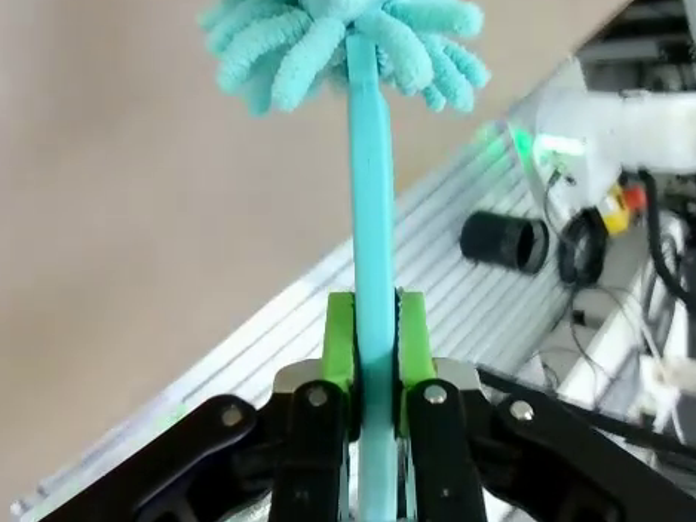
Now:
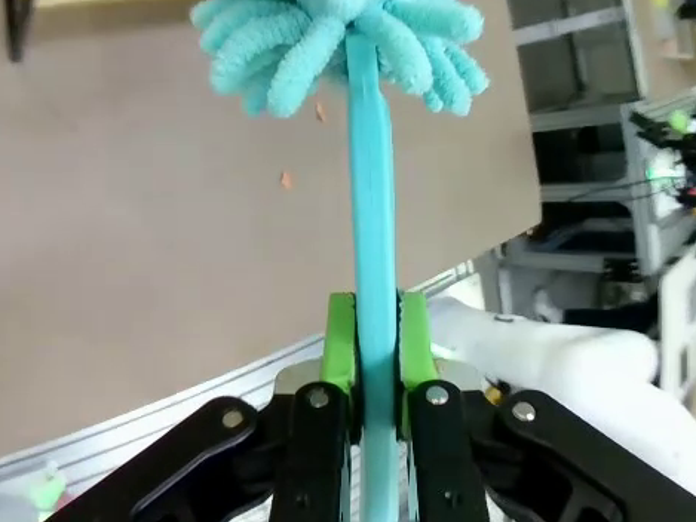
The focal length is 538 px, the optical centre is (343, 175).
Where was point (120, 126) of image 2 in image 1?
out of view
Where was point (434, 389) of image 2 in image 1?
on the gripper
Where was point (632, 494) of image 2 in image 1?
on the gripper
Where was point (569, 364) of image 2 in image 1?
out of view
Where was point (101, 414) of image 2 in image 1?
[246, 308]
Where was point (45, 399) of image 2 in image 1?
[168, 313]
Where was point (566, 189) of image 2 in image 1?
out of view
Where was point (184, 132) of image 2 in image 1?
out of view
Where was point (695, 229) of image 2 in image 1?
out of view
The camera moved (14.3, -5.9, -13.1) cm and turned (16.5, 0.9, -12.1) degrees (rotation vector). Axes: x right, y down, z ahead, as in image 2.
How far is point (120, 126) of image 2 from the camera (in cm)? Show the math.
In image 1: out of view, so can't triangulate
Estimated depth ≈ 52.1 cm
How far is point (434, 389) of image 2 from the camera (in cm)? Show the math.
In image 1: it moves with the camera, so can't triangulate
Estimated depth ≈ 10.5 cm
